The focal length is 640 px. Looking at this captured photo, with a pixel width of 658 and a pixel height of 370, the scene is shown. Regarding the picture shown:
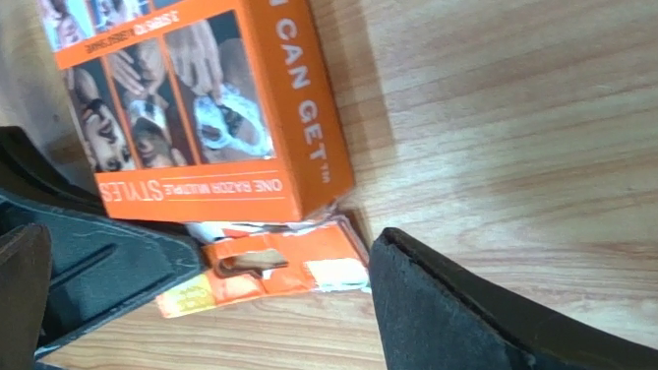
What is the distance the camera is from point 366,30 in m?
0.17

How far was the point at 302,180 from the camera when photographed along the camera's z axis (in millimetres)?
172

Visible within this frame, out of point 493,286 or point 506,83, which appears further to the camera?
point 506,83

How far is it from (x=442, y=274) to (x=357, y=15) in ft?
0.26

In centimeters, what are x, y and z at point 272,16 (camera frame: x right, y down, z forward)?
(-1.5, -4.4, 16.5)

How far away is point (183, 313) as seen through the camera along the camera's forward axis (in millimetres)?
252

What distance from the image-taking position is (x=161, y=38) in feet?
0.59

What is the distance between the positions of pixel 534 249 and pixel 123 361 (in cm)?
23.4

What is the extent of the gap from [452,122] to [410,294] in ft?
0.18

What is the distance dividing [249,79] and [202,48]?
18 mm

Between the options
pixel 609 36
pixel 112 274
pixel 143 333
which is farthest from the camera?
pixel 143 333

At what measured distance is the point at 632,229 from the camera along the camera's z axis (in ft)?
0.49

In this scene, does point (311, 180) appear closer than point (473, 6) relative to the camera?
No

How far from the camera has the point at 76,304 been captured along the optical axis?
0.774ft

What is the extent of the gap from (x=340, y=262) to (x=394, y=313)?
6.6cm

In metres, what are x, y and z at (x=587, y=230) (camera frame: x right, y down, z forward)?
(0.056, 0.010, 0.154)

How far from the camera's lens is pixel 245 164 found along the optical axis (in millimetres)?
177

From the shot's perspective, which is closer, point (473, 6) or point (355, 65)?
point (473, 6)

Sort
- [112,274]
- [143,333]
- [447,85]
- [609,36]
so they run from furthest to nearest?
[143,333] → [112,274] → [447,85] → [609,36]

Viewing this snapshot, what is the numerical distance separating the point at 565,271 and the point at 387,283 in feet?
0.15

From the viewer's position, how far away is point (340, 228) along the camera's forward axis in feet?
0.63

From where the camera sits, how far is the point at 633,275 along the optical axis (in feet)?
0.50

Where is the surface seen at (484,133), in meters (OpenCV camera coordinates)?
(0.036, -0.012, 0.159)
